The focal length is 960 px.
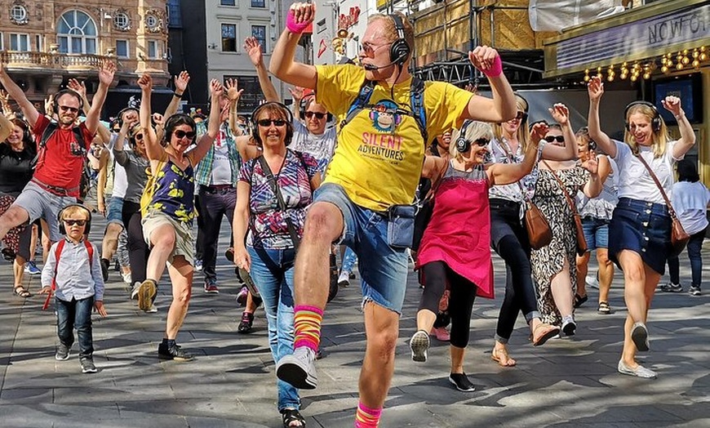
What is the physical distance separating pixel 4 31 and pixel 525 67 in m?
48.8

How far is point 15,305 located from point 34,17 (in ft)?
180

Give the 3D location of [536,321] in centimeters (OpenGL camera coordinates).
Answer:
(126, -74, -665)

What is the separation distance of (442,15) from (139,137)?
1380 cm

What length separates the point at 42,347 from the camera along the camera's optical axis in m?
7.73

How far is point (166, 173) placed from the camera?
7402 mm

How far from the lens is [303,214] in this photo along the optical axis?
5984 mm

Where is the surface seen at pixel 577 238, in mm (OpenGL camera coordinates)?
(1898, -205, -8188)

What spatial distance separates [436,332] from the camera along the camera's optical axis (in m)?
8.30

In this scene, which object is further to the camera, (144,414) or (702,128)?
(702,128)

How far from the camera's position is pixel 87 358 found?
270 inches

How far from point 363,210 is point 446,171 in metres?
2.23

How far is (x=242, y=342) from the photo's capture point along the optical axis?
808 cm

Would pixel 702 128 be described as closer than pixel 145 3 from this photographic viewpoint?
Yes

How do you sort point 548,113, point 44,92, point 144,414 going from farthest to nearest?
point 44,92 > point 548,113 > point 144,414

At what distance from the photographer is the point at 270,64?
15.5 feet

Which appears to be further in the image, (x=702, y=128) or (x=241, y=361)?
(x=702, y=128)

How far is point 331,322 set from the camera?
9.13 m

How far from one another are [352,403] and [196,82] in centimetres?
6464

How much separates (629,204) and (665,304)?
12.2 ft

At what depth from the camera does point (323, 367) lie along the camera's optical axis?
7090 millimetres

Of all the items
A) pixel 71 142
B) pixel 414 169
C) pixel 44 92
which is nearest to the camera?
pixel 414 169

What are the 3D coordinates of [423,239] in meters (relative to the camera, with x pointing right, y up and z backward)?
(0.47, -0.18, -6.59)
